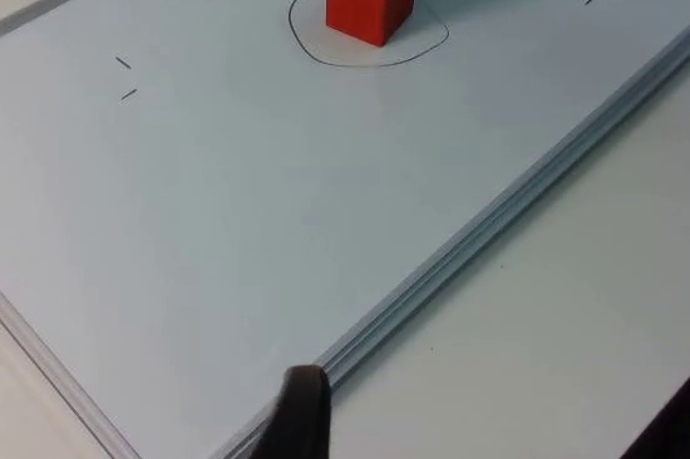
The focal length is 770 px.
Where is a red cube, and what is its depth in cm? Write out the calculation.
Pixel: (368, 13)
Opposite edges: (326, 2), (410, 11)
Size in pixels = √((410 − 326)² + (11 − 2)²) = 84 px
Actual size ≈ 6.5 cm
Depth = focal length × actual size / size in pixels = 770 × 6.5 / 84 = 59.6 cm
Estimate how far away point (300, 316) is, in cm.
43.5
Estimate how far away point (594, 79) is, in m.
0.552
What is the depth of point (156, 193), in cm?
49.4
